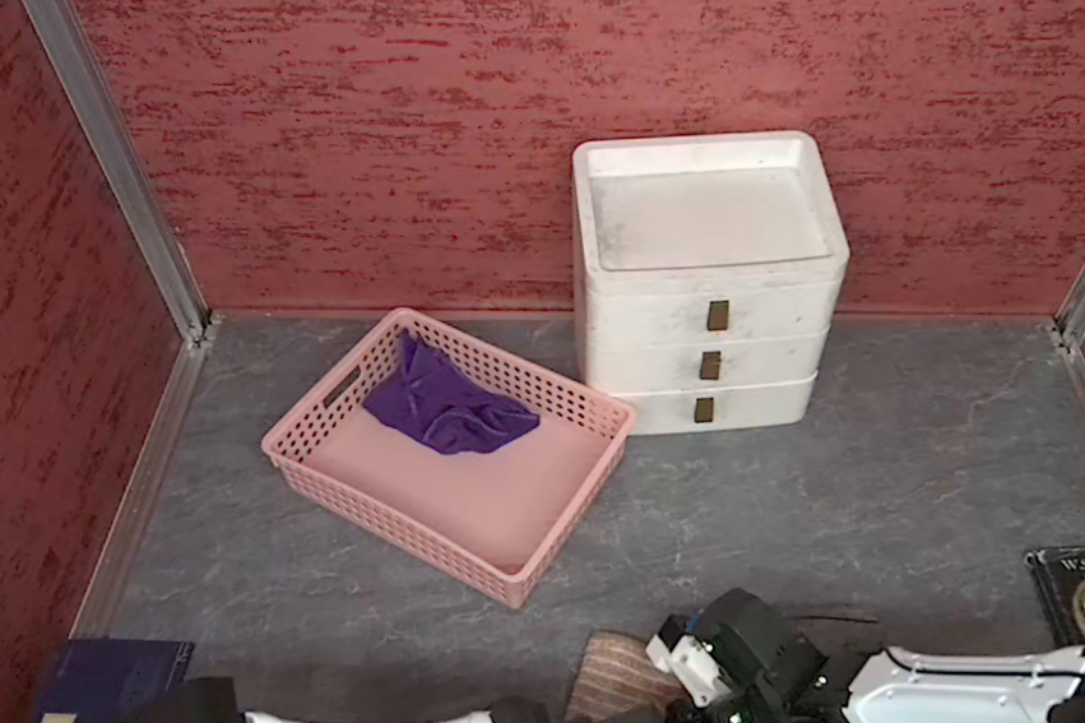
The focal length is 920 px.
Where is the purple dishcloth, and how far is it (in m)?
(431, 401), 1.100 m
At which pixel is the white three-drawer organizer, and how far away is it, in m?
(703, 325), 0.977 m
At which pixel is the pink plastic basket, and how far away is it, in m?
(497, 519), 1.039 m
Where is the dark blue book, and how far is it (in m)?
(138, 676), 0.910 m
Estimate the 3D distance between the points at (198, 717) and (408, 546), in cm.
53.5
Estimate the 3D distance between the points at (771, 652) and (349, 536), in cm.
50.9
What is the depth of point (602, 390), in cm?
105.1
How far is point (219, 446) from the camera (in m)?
1.103
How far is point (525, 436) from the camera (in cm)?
110.5
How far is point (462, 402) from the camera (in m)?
1.098
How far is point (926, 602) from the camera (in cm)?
97.9
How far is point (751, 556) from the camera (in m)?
1.022
